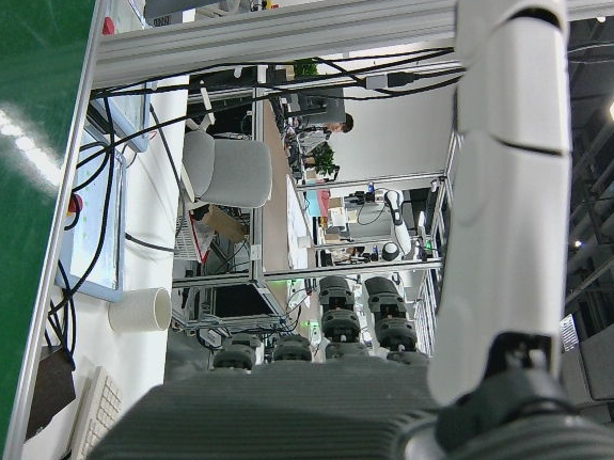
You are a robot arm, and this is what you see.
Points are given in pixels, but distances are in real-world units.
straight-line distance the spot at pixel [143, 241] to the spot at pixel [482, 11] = 109.1 cm.
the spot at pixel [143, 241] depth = 109.8 cm.
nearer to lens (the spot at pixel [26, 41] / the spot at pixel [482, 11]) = The spot at pixel [482, 11].
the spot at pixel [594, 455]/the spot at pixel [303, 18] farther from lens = The spot at pixel [303, 18].
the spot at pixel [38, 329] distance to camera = 31.8 cm.
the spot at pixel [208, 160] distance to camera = 208.3 cm.
